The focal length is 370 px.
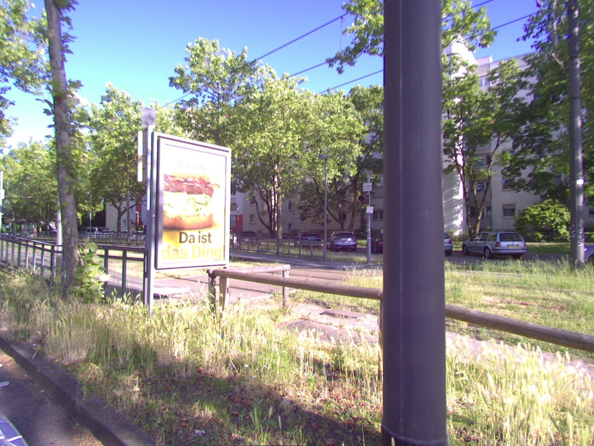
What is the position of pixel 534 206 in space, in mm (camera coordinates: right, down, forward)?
(23327, -1607, 37823)

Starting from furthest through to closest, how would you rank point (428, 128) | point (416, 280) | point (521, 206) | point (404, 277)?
point (521, 206), point (404, 277), point (416, 280), point (428, 128)

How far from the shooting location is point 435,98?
76.9 inches

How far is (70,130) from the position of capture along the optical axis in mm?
5316

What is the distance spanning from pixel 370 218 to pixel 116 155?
2991 cm

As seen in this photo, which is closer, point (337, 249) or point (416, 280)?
point (416, 280)

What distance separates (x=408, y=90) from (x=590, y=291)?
21.1ft

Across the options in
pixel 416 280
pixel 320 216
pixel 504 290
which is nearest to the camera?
pixel 504 290

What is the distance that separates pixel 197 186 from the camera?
5.77 m

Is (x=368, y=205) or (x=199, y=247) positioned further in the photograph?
(x=368, y=205)

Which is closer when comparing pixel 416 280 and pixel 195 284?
pixel 195 284

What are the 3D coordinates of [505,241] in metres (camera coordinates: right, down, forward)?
(10.65, 0.89, 19.55)

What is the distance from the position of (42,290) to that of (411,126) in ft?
27.3

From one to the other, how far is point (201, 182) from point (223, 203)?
21.4 inches

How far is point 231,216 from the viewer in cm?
639

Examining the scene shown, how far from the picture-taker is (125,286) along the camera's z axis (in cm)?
853

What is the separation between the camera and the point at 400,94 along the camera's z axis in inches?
80.1

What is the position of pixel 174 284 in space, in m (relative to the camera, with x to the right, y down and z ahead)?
(-3.14, 1.54, 9.34)

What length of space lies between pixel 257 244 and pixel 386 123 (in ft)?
57.0

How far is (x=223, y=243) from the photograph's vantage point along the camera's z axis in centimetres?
611

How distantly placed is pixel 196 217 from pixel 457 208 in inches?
1444

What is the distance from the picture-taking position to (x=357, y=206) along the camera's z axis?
141 ft

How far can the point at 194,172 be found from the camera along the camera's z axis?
5.69 meters
